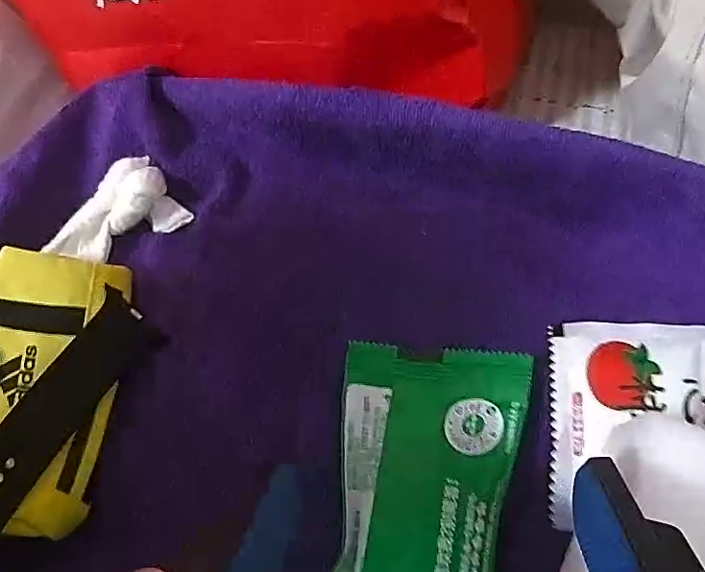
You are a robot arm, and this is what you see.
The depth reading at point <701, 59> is 0.15 meters.
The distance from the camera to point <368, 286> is 0.20 meters.
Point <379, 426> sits 0.17 meters from the camera.
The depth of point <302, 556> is 0.16 meters.
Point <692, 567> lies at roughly 0.07 meters from the camera.
